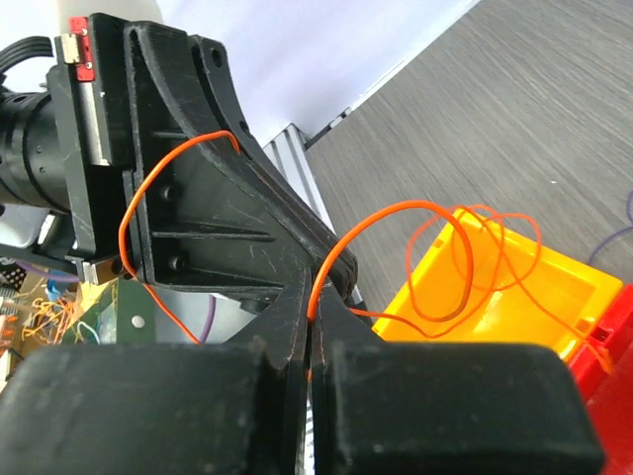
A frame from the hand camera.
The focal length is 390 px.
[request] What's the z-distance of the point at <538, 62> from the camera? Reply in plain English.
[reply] The depth is 398mm.
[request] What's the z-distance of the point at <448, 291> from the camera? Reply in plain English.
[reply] The depth is 328mm.
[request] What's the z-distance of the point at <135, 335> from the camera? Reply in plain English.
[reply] The depth is 616mm.
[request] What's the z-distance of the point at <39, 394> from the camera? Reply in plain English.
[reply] The depth is 31mm.
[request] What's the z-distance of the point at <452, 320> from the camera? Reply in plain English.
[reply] The depth is 350mm.
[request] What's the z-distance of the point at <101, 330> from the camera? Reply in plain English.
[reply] The depth is 674mm.
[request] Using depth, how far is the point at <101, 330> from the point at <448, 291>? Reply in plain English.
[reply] Approximately 612mm.
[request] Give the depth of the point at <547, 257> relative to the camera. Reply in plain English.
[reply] Its depth is about 255mm.
